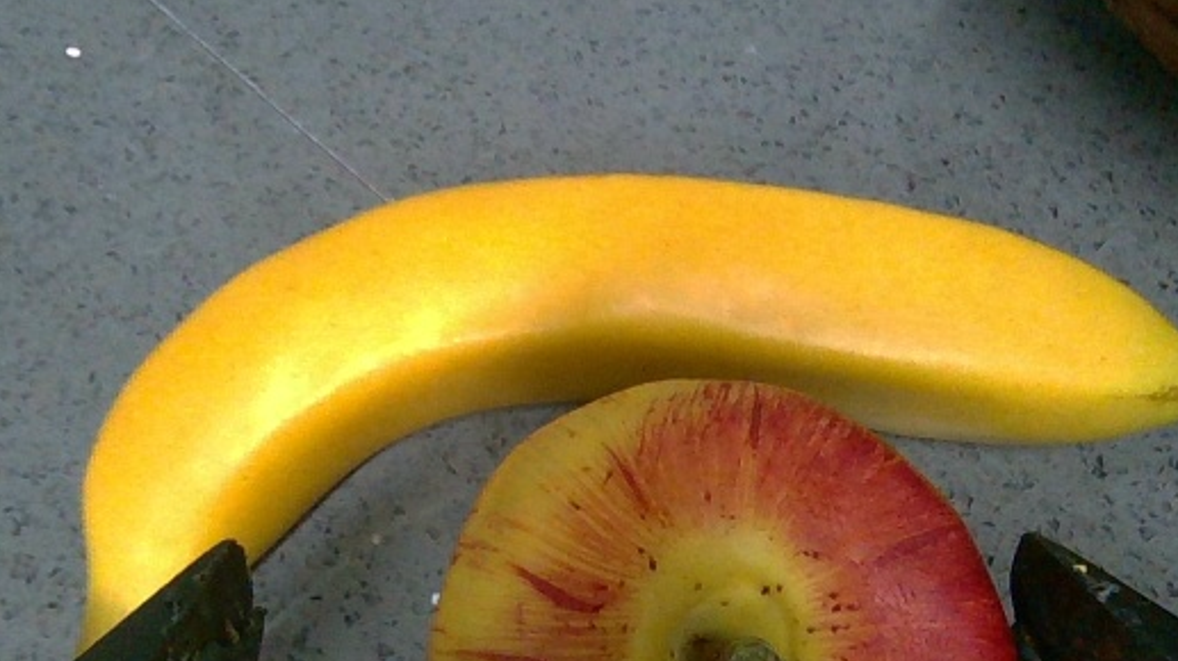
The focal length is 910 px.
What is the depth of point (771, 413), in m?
0.103
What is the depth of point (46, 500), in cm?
18.0
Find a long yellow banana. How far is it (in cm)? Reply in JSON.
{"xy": [436, 306], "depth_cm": 15.4}
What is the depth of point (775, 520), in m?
0.095
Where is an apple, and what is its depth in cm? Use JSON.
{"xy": [725, 659], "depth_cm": 9.1}
